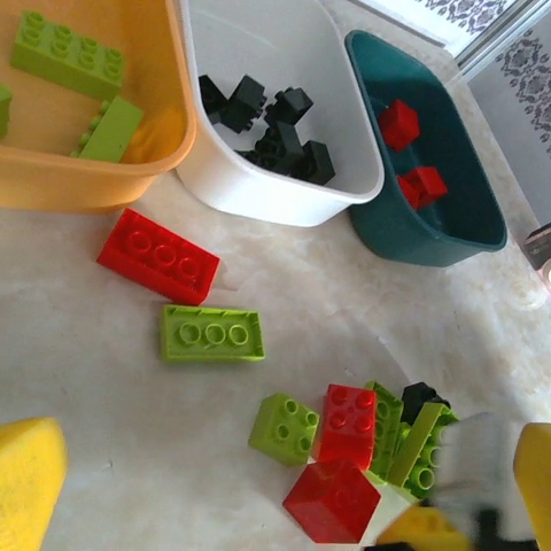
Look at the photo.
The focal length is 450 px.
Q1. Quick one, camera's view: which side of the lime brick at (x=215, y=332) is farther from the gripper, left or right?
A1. Left.

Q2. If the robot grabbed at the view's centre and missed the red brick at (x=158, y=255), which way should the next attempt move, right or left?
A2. Left.

